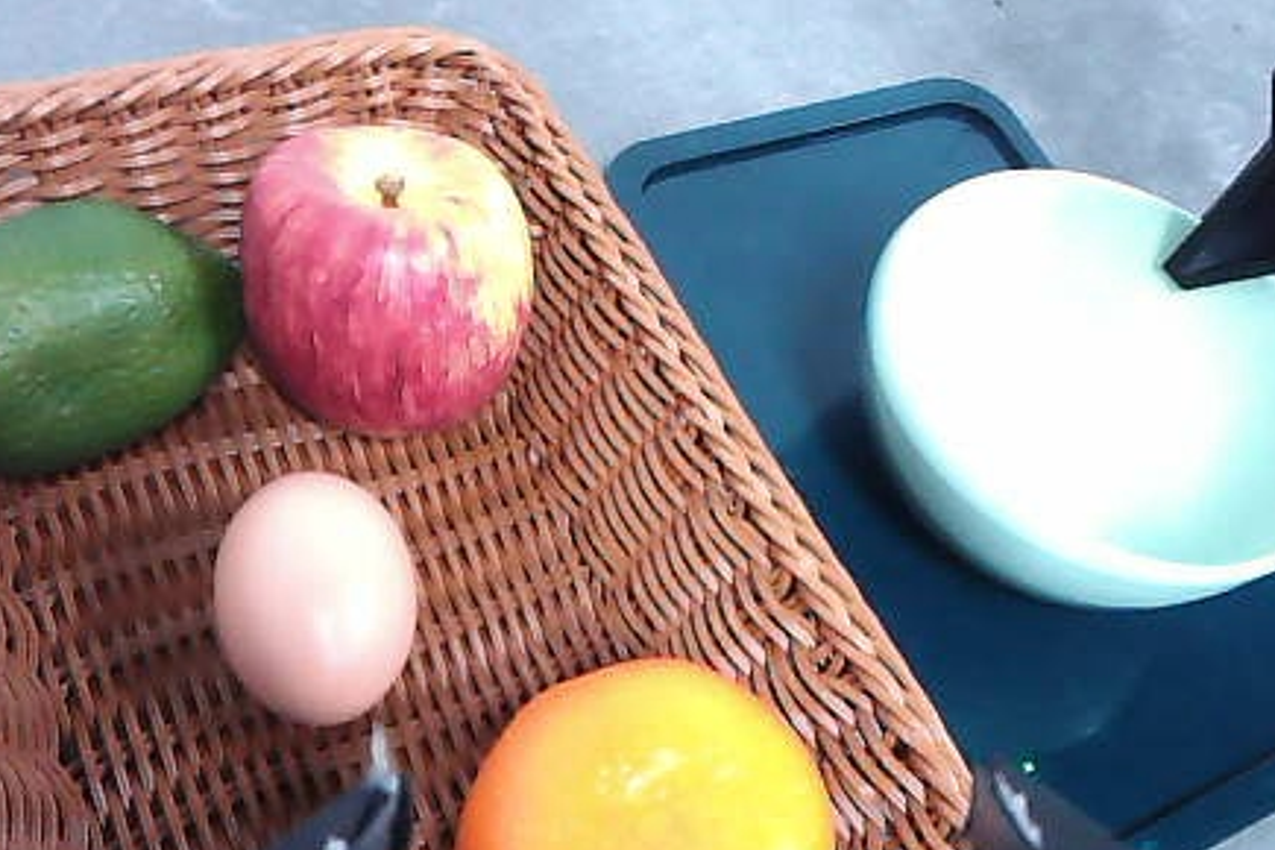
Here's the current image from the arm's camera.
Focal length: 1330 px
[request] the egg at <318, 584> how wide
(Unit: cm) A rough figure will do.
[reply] About 4 centimetres.
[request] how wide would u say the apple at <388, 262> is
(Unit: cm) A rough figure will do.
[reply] About 7 centimetres.
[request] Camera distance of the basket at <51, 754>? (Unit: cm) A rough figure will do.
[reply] About 29 centimetres.
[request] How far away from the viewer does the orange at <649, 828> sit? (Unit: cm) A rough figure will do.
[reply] About 25 centimetres.
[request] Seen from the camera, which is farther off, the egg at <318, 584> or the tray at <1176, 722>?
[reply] The tray.
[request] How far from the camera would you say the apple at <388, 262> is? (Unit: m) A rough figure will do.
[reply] About 0.30 metres.
